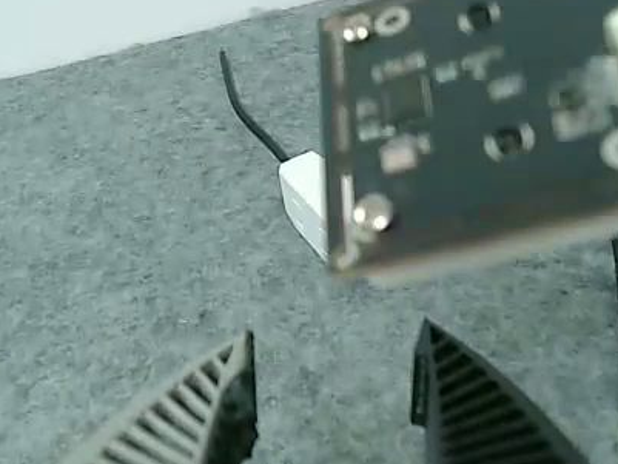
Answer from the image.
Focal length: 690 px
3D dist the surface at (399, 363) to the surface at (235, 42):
0.243 meters
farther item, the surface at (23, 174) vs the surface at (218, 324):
the surface at (23, 174)
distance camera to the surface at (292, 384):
0.244 meters
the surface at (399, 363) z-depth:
0.244 meters
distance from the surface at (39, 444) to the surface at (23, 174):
0.155 meters
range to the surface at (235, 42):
0.412 meters
